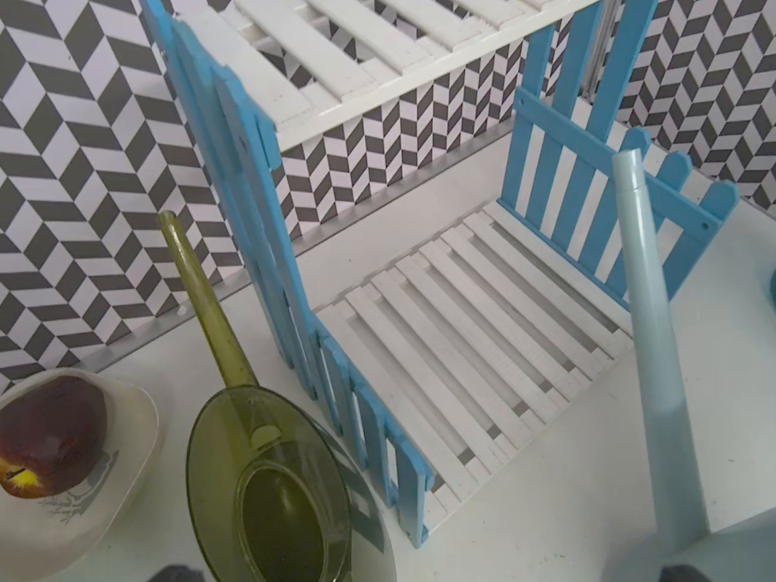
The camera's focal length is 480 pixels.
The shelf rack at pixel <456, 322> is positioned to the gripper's right.
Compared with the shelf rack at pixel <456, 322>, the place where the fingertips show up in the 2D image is lower.
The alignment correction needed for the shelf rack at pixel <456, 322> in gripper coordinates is 6.8 centimetres right and 15.2 centimetres down.
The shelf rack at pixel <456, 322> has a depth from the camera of 47.6 centimetres.
